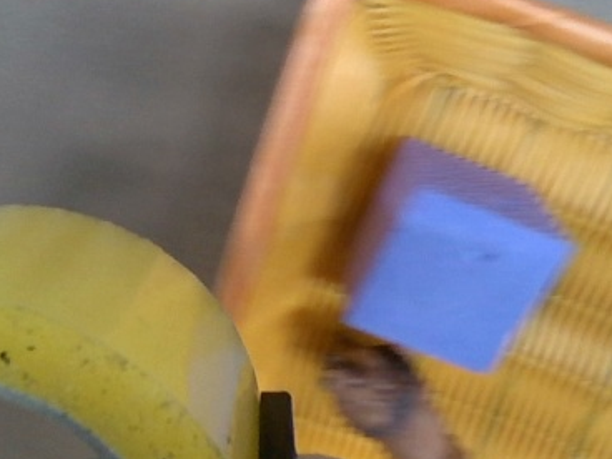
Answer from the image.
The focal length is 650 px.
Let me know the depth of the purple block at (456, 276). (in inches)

about 9.3 inches

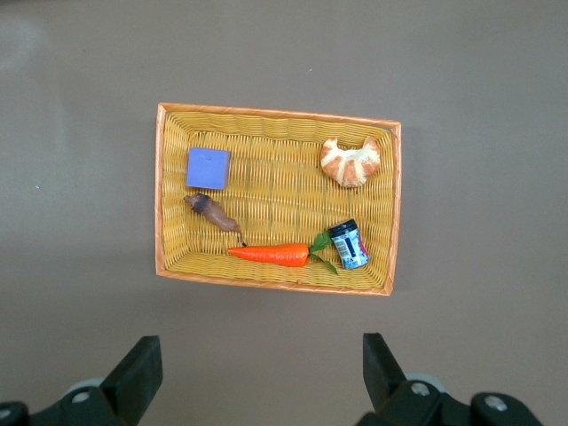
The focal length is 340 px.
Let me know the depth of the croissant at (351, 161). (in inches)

about 22.1 inches

